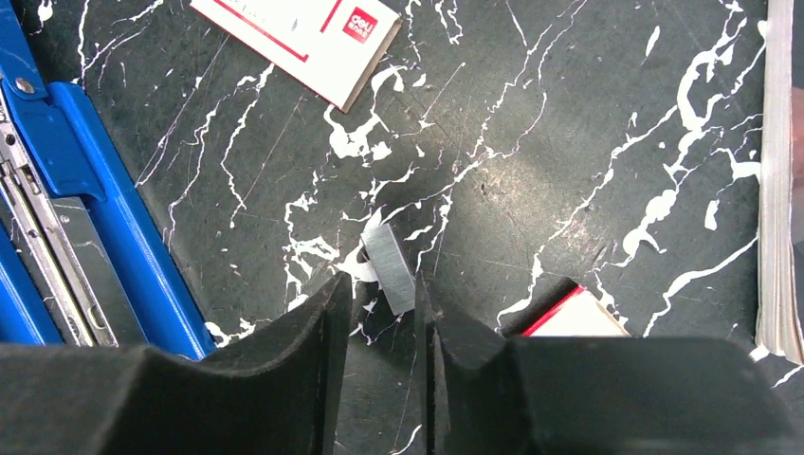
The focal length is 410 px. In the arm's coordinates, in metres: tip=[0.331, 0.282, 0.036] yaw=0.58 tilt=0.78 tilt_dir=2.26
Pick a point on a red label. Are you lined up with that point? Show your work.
Red label: at (361, 24)
Spot straight below the gripper: (388, 269)
Error right in the picture: about -0.006 m
Error up in the picture: about 0.091 m
Picture right, in the arm's axes = (cos(yaw), sin(yaw)) = (cos(0.58), sin(0.58)) = (0.836, 0.548)
Picture up, in the arm's axes = (-sin(yaw), cos(yaw)) = (-0.548, 0.836)
Move = error right * picture right + error up * picture up = -0.006 * (0.836, 0.548) + 0.091 * (-0.548, 0.836) = (-0.055, 0.073) m
New position = tip + move = (0.331, 0.282) + (-0.055, 0.073) = (0.276, 0.355) m
Distance to move = sqrt((-0.055)^2 + 0.073^2) = 0.091 m
Lined up (within 0.02 m)? 0.091 >= 0.02, so no
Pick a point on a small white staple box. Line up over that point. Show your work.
Small white staple box: at (325, 38)
Spot straight below the gripper: (388, 269)
Error right in the picture: about -0.020 m
Error up in the picture: about 0.087 m
Picture right, in the arm's axes = (cos(yaw), sin(yaw)) = (cos(0.58), sin(0.58)) = (0.836, 0.548)
Picture up, in the arm's axes = (-sin(yaw), cos(yaw)) = (-0.548, 0.836)
Move = error right * picture right + error up * picture up = -0.020 * (0.836, 0.548) + 0.087 * (-0.548, 0.836) = (-0.064, 0.062) m
New position = tip + move = (0.331, 0.282) + (-0.064, 0.062) = (0.267, 0.344) m
Distance to move = sqrt((-0.064)^2 + 0.062^2) = 0.089 m
Lined up before the move (within 0.02 m)? 0.089 >= 0.02, so no
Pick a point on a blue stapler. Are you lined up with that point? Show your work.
Blue stapler: at (60, 160)
Spot straight below the gripper: (388, 269)
Error right in the picture: about -0.119 m
Error up in the picture: about 0.045 m
Picture right, in the arm's axes = (cos(yaw), sin(yaw)) = (cos(0.58), sin(0.58)) = (0.836, 0.548)
Picture up, in the arm's axes = (-sin(yaw), cos(yaw)) = (-0.548, 0.836)
Move = error right * picture right + error up * picture up = -0.119 * (0.836, 0.548) + 0.045 * (-0.548, 0.836) = (-0.124, -0.028) m
New position = tip + move = (0.331, 0.282) + (-0.124, -0.028) = (0.207, 0.254) m
Distance to move = sqrt((-0.124)^2 + (-0.028)^2) = 0.127 m
Lined up (within 0.02 m)? 0.127 >= 0.02, so no
